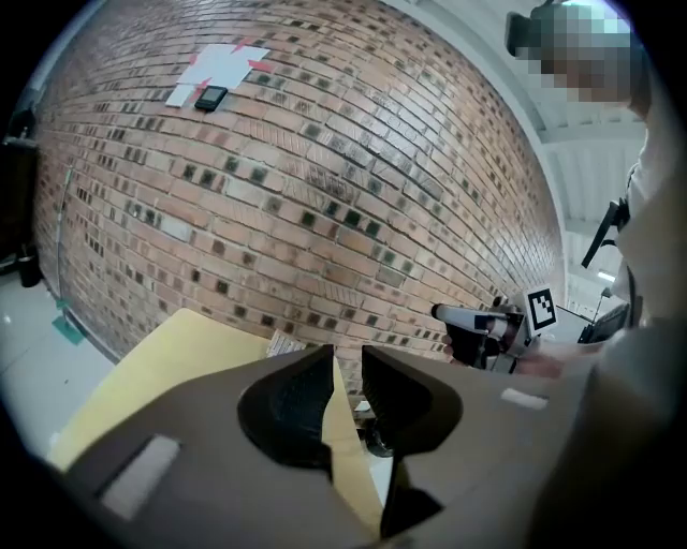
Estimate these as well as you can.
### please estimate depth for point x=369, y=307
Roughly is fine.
About 59 centimeters

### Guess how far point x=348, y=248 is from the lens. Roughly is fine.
About 51 centimeters

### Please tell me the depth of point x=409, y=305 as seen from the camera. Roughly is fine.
About 63 centimeters

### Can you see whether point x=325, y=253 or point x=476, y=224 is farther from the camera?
Point x=476, y=224

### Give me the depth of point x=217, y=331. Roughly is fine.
About 43 centimeters

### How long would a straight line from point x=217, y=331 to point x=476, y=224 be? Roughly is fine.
About 111 centimeters

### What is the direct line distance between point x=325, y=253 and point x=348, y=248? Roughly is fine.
About 7 centimeters

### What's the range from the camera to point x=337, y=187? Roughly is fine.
About 45 centimeters

